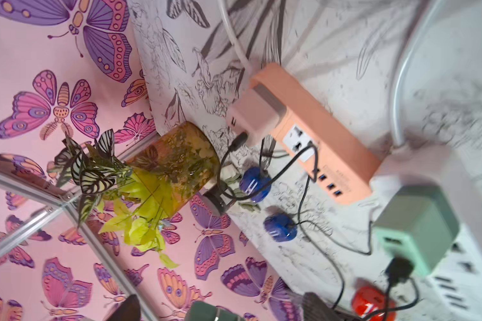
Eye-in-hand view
In the gripper's forward direction, the gap from the tips to the white power strip near x=467, y=286 measures 6.6 centimetres.
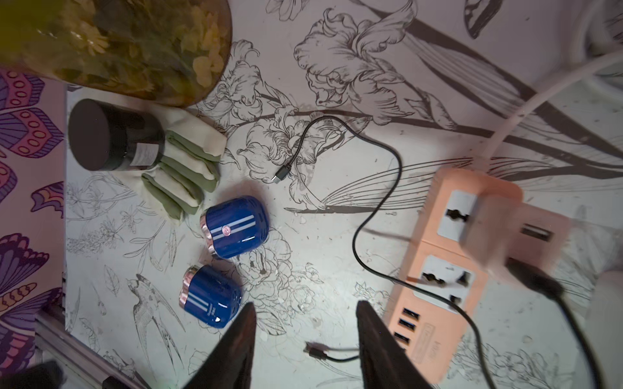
In the gripper's forward direction, the gap from the tips to the white strip near x=217, y=230 measures 12.3 centimetres.
